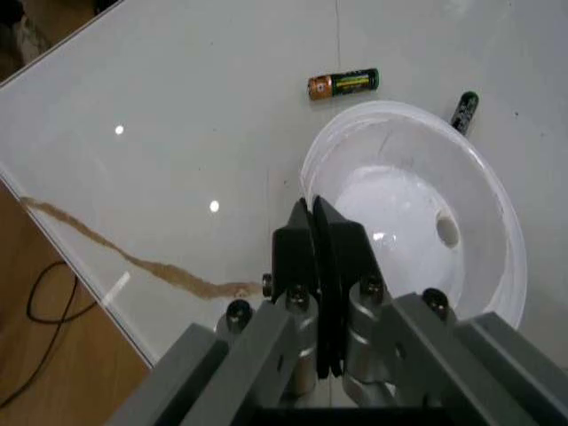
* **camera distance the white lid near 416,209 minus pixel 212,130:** -2.4 centimeters
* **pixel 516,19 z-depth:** 20.3 centimeters
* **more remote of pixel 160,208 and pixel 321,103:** pixel 321,103
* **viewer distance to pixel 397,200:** 14.8 centimeters
